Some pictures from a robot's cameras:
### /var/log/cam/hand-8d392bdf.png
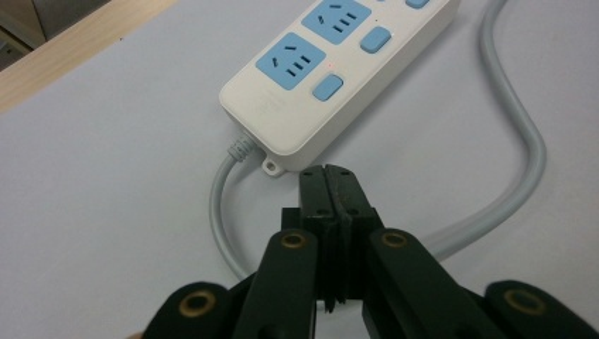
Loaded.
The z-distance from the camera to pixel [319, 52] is 19.1 cm.
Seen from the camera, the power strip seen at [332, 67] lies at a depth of 18.5 cm.
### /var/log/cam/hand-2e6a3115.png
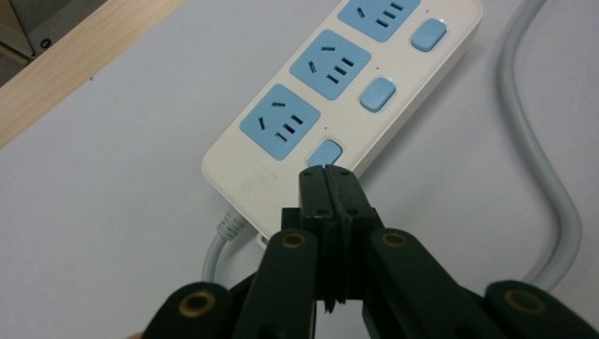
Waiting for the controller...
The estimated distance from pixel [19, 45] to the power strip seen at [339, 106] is 164.4 cm.
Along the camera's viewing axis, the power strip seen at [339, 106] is 16.2 cm out.
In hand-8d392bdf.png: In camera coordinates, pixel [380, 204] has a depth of 18.1 cm.
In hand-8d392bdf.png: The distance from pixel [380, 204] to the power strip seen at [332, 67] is 8.7 cm.
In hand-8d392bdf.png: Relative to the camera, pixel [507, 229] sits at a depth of 16.4 cm.
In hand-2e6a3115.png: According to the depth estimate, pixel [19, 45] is 123.3 cm from the camera.
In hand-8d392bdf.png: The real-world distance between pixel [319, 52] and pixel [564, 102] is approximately 15.0 cm.
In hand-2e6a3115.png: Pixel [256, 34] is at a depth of 22.6 cm.
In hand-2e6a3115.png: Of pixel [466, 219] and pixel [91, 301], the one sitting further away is pixel [91, 301].
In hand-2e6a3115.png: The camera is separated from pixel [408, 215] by 16.9 cm.
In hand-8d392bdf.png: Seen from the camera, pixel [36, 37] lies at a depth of 131.6 cm.
